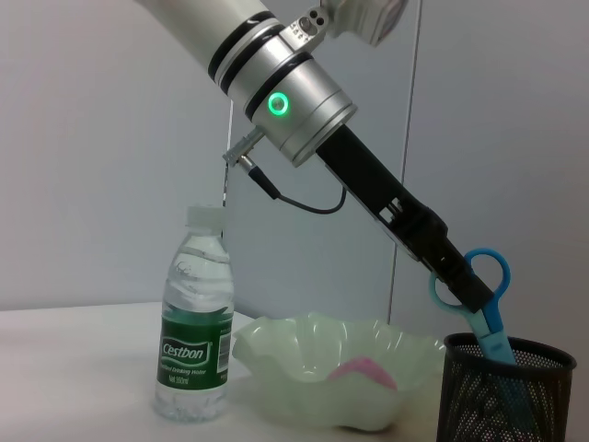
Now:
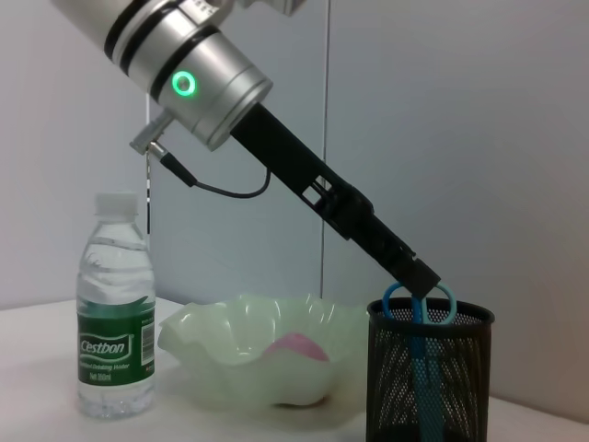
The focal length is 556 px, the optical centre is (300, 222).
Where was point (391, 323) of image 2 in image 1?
[470, 359]
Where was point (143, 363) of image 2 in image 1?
[218, 370]
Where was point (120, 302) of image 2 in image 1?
[202, 310]
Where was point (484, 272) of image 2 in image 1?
[565, 314]
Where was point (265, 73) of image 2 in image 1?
[351, 98]
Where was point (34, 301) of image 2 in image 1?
[113, 300]
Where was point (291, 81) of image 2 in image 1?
[375, 108]
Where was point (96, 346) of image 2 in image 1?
[177, 350]
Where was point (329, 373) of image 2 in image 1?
[397, 401]
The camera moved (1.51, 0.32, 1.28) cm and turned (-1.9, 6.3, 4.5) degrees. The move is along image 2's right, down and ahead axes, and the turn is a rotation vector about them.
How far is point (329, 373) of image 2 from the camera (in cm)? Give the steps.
Same point in image 1: (397, 401)
Lens distortion: small
With the camera's turn undone = (397, 401) rotated by (1.9, -6.3, -4.5) degrees = (347, 373)
Parallax in x = 347 - 329 = 18 px
Pixels from centre = 347 - 300 = 47 px
Depth = (focal length · move right - pixels from centre · move ahead) / parallax = (556 · 1.51 - 47 · 1.28) / 18 = (839.56 - 60.16) / 18 = 779.4 / 18 = 43.3 cm
